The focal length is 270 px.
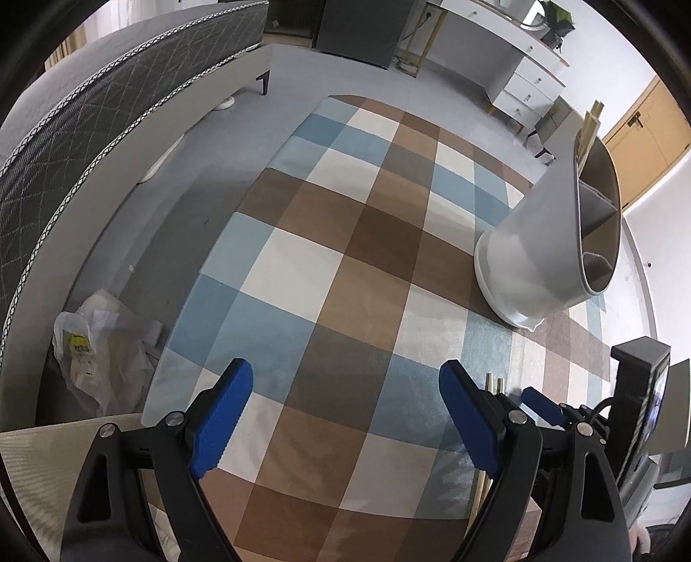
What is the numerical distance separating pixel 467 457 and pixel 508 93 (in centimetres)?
188.5

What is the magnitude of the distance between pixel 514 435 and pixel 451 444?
147 mm

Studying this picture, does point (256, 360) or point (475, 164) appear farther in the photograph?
point (475, 164)

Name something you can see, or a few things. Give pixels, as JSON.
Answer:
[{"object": "plastic bag", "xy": [93, 350]}]

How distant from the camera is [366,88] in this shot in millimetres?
1009

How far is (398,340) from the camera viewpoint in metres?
0.20

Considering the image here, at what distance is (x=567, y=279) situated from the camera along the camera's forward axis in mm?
145

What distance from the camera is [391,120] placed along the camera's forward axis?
1.053 ft

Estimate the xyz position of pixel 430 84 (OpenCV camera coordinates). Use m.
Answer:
(0.544, -1.335, 1.235)

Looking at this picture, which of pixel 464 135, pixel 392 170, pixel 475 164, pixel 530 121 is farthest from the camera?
pixel 530 121

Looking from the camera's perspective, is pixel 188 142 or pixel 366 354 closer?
pixel 366 354

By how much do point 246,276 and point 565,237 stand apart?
236mm

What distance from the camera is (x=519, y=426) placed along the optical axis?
6.3 cm

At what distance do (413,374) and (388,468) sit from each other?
0.08 meters

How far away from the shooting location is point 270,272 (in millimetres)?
200

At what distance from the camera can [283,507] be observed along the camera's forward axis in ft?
0.45

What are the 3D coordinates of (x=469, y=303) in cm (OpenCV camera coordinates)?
(11.7, 0.8, 23.1)

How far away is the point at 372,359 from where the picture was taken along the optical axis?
0.19m
